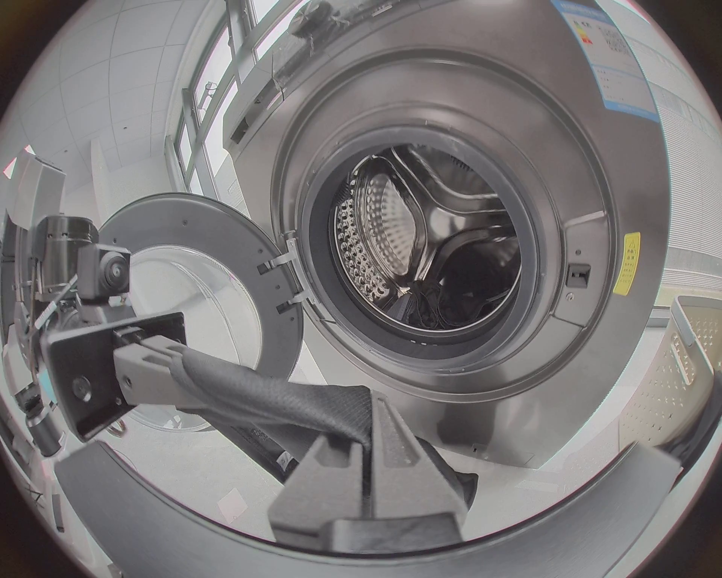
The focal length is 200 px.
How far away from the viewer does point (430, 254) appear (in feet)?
1.58

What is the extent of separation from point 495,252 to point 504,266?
0.05 m

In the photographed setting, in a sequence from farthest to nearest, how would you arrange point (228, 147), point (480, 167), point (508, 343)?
point (228, 147), point (508, 343), point (480, 167)

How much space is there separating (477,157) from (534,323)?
167mm

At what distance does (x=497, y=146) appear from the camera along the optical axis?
0.12m

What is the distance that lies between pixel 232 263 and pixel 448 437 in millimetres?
526

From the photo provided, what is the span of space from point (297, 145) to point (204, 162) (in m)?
2.76

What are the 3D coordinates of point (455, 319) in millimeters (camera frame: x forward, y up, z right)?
(328, -56, 168)

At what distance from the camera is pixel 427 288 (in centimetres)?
39.0

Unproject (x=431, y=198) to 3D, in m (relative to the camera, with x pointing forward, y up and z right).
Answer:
(0.407, 0.204, 0.160)

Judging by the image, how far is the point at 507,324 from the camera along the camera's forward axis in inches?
6.99

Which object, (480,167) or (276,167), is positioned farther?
(276,167)

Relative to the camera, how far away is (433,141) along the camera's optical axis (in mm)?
138

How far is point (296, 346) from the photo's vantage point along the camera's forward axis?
0.36 meters

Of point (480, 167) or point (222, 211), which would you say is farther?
point (222, 211)

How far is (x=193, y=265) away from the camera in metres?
0.24

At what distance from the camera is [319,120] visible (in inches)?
7.18
